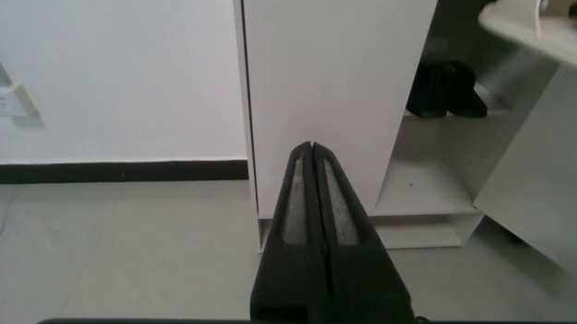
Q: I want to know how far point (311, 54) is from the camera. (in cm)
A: Approximately 37.3cm.
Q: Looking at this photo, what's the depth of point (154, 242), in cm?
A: Approximately 68.7cm.
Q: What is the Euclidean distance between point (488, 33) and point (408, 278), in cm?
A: Approximately 51.9cm.
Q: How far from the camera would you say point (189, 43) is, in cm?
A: Approximately 61.3cm.
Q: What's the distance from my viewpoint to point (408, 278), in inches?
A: Approximately 25.0in.
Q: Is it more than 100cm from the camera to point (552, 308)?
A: No.
